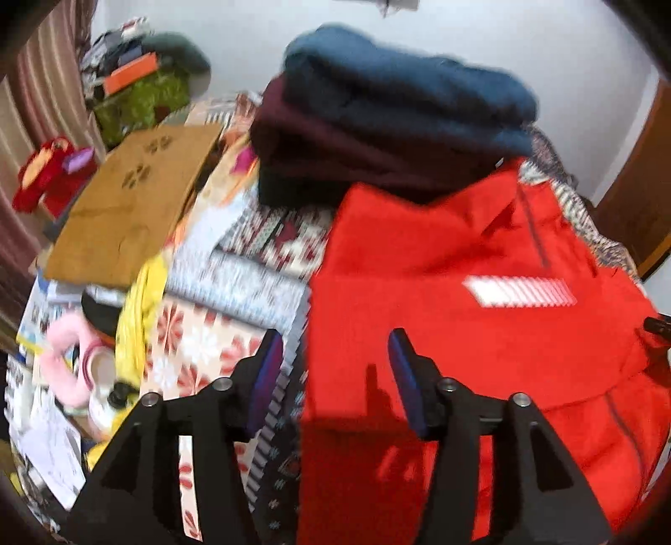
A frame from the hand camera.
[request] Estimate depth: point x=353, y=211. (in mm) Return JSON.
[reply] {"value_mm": 207}
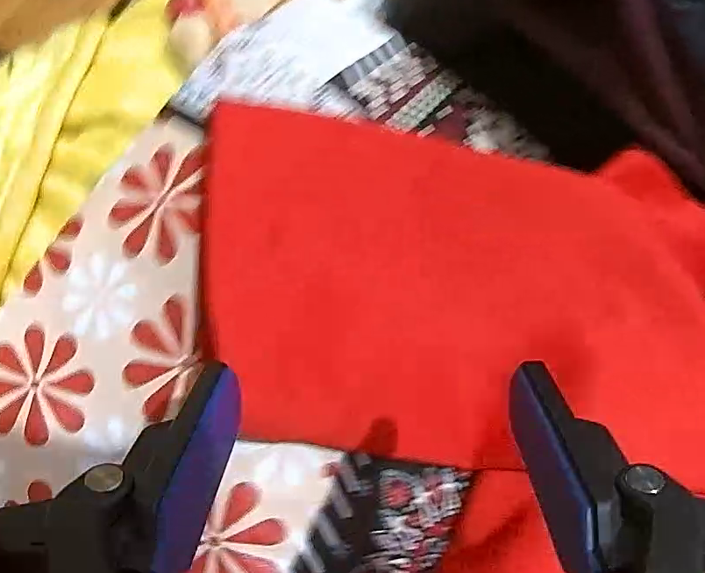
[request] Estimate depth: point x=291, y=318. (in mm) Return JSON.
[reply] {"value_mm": 161}
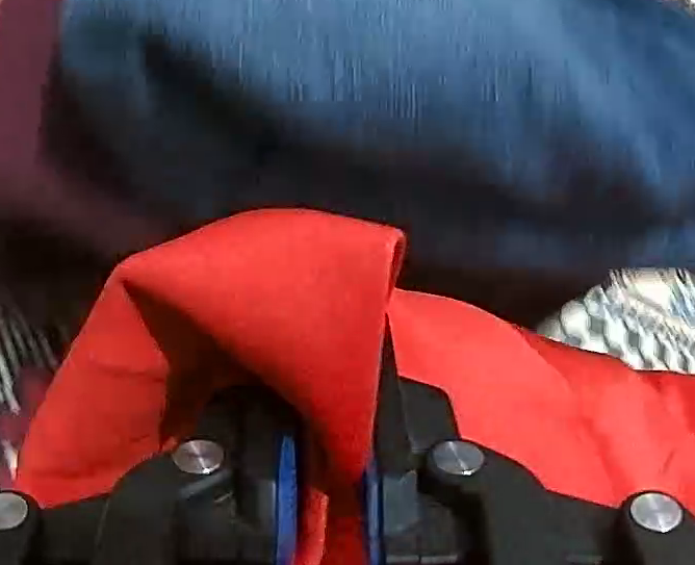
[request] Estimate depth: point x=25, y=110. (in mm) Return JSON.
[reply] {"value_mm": 128}
